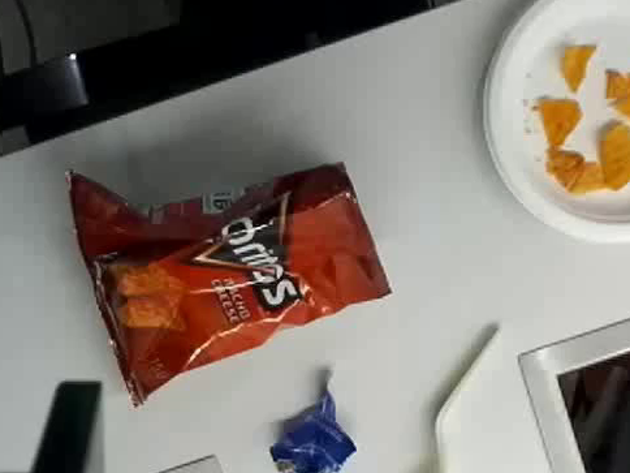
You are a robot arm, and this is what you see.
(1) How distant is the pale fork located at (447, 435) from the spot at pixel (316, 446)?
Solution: approx. 77mm
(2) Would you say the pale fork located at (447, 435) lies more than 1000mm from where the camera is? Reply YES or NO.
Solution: NO
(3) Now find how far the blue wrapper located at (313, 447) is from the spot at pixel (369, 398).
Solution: approx. 44mm
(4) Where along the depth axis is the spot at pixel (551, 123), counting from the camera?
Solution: approx. 571mm
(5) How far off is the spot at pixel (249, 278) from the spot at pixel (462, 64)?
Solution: approx. 186mm
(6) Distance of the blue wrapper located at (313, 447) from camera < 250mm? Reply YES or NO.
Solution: NO
